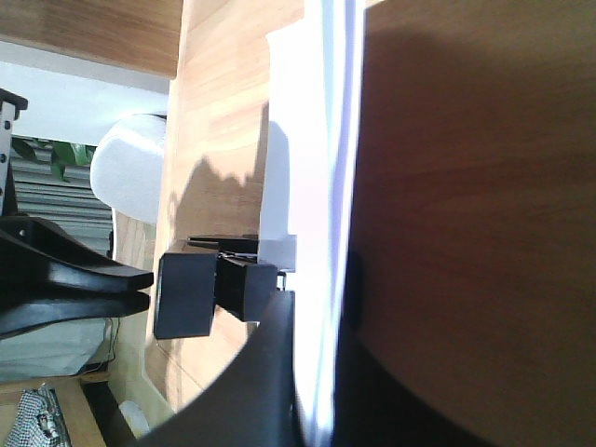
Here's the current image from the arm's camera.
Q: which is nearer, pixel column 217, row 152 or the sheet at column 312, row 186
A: the sheet at column 312, row 186
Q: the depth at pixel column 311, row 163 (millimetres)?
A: 228 mm
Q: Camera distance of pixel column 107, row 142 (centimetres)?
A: 78.5 cm
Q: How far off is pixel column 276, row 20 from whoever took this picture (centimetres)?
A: 30.9 cm
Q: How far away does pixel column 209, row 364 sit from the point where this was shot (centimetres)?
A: 33.6 cm
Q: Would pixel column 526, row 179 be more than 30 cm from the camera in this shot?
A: no
